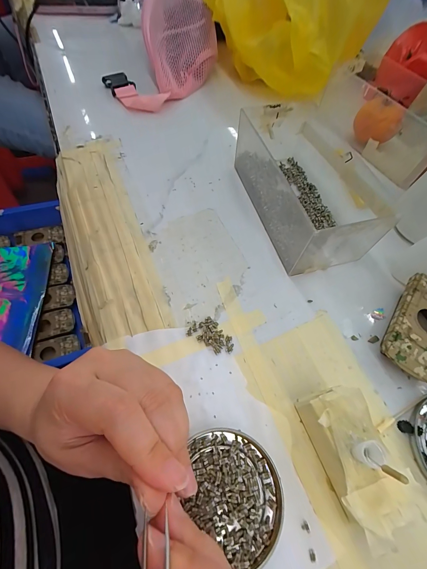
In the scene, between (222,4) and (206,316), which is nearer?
(206,316)

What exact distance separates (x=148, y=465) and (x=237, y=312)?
0.510 feet

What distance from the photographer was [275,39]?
38.6cm

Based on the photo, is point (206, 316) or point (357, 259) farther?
point (357, 259)

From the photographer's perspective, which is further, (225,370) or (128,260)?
(128,260)

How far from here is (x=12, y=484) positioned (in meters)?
0.23

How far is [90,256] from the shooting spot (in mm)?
265

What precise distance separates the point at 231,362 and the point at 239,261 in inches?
4.10

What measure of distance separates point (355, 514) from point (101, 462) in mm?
146

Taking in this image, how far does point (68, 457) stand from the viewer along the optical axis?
146 mm

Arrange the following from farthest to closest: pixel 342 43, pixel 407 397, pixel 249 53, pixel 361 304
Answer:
pixel 249 53 > pixel 342 43 > pixel 361 304 > pixel 407 397

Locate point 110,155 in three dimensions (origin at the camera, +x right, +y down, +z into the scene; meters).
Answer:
(-0.129, -0.162, 0.346)

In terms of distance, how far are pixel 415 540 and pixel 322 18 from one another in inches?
21.48

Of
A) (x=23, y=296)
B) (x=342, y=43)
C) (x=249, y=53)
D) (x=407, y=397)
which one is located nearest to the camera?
(x=407, y=397)

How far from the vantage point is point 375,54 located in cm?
50.6

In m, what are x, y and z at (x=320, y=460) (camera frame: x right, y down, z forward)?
(0.077, 0.127, 0.200)

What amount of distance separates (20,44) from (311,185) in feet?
2.32

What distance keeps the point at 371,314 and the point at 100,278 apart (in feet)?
0.85

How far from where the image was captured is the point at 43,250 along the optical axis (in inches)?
23.14

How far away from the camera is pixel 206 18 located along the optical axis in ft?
1.46

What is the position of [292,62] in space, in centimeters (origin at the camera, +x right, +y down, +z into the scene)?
(11.2, -31.6, 39.3)

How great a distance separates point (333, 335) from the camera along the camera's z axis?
25.0 cm

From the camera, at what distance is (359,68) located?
1.283ft
